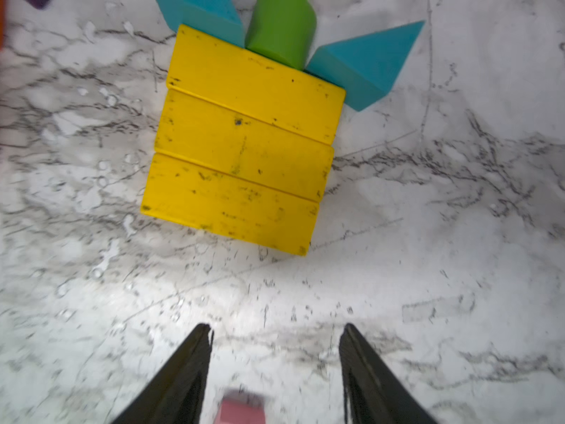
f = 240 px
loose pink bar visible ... Yes
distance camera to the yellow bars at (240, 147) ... 4.8 inches
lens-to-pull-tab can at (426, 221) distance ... No pull-tab can in view
